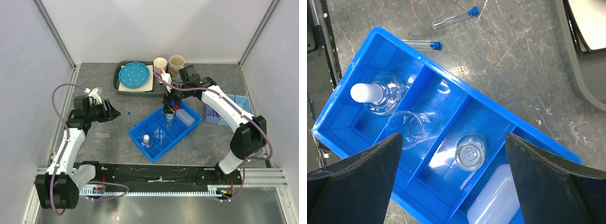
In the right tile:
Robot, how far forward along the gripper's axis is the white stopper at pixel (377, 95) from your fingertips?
around 11.5 cm

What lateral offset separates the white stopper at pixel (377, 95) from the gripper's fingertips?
left by 11.4 cm

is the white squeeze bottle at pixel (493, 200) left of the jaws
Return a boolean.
false

